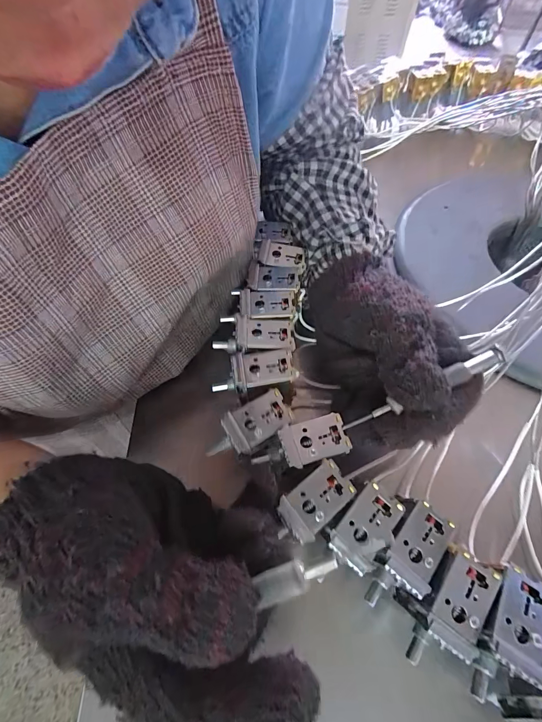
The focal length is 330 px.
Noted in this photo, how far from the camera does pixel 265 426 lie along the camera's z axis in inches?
7.48

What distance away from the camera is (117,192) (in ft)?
0.57

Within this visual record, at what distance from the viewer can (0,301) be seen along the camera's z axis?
141mm

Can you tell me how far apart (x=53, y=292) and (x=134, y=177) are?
73mm

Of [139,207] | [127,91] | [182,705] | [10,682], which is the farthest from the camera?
[10,682]

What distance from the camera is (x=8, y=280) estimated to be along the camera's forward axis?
0.14m

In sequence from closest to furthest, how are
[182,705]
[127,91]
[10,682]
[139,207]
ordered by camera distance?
[182,705], [127,91], [139,207], [10,682]

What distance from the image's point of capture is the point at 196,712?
11.3 centimetres

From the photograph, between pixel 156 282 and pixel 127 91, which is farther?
pixel 156 282

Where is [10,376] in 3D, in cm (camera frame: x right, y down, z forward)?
(-13.0, 0.8, 16.6)

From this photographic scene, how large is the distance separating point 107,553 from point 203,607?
0.04 metres

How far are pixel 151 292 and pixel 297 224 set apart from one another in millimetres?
137

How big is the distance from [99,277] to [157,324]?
4.1cm

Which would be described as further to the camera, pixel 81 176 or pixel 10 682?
pixel 10 682

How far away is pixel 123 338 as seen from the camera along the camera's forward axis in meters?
0.20

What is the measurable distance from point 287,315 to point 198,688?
0.620 feet

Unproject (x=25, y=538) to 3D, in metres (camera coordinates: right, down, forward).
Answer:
(-0.097, 0.070, 0.132)

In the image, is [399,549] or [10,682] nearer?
[399,549]

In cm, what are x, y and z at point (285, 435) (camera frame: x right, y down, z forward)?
(0.8, 4.0, 18.1)

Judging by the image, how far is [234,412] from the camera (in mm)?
189

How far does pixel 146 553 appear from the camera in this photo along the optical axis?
125 mm

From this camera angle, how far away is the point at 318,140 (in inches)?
10.75

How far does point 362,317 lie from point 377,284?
0.080ft
